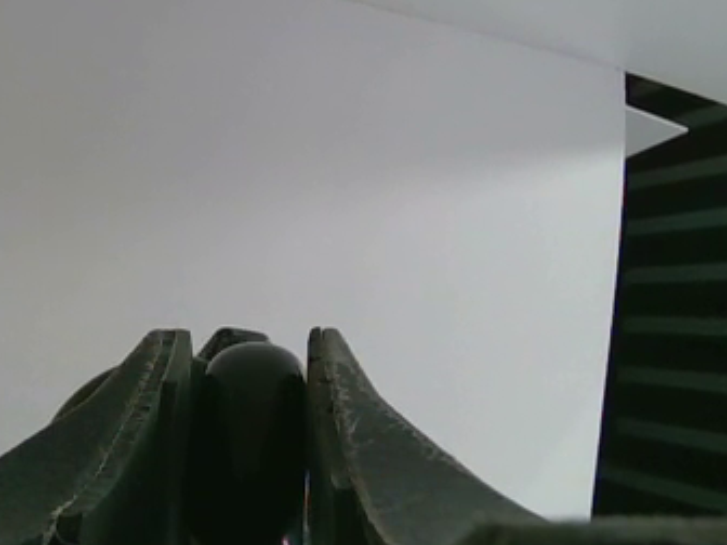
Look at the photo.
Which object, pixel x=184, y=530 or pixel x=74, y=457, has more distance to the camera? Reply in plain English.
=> Pixel x=184, y=530 is deeper.
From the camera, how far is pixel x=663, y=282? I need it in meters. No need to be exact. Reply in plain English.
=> Approximately 2.57 m.
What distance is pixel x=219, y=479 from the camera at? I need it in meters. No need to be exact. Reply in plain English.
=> Depth: 0.13 m.
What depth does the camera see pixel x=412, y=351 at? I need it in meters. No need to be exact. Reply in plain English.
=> It's roughly 0.95 m from the lens.
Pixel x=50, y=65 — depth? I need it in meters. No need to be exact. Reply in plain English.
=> I'd estimate 0.79 m.
